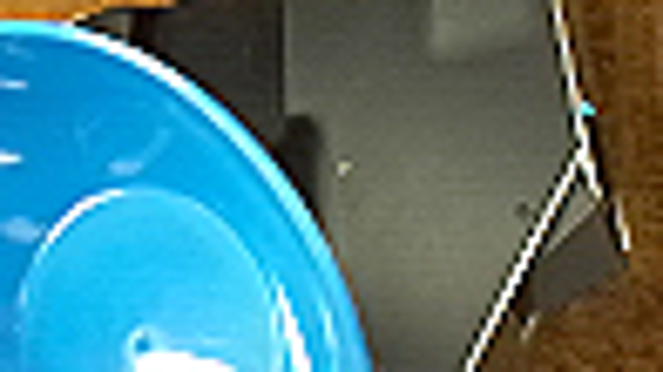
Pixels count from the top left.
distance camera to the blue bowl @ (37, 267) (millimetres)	188
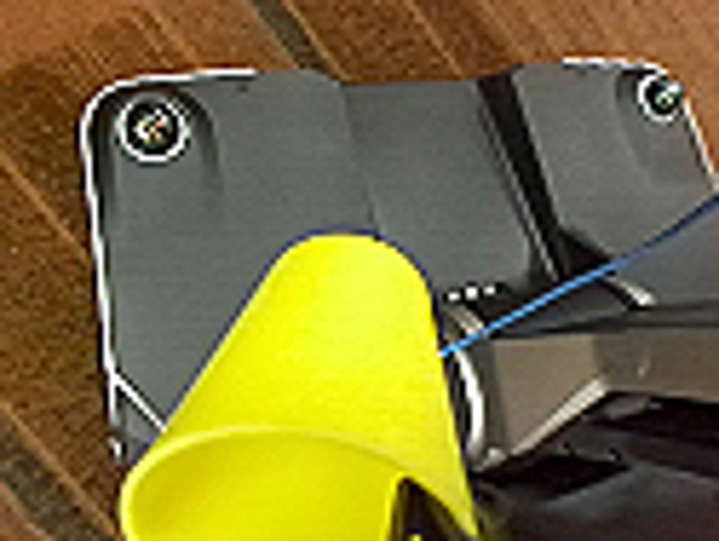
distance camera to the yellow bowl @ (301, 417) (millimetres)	92
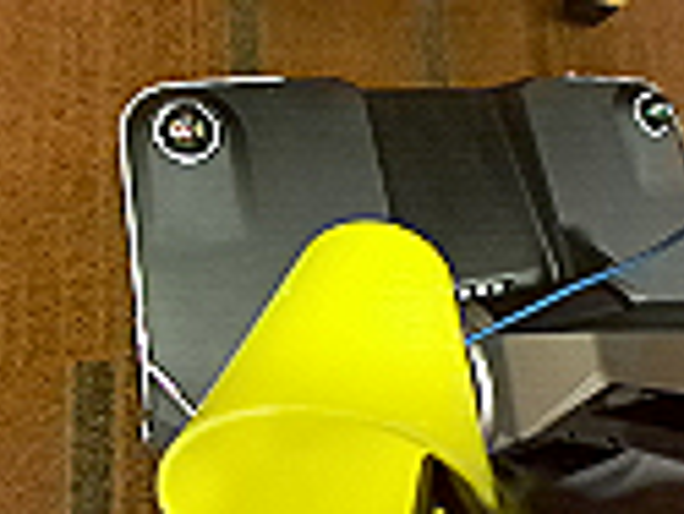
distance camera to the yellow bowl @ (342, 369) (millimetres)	112
